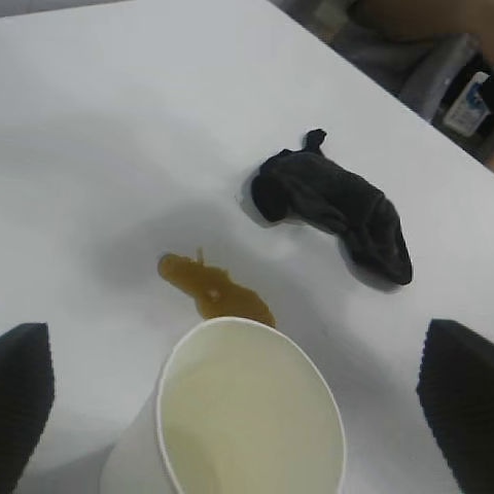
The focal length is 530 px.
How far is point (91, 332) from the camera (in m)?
0.258
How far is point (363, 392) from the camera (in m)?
0.327
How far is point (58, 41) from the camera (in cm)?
41.1
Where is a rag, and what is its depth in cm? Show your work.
Location: (339, 211)
Edges: (275, 156), (400, 285)
Size in pixels = √((400 − 275)² + (285 − 156)²) = 180 px
Real size ≈ 13.8 cm
Distance from the camera = focal length × real size ÷ size in pixels = 530 × 13.8 ÷ 180 = 40.6 cm
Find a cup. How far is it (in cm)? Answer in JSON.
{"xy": [251, 413], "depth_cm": 23.6}
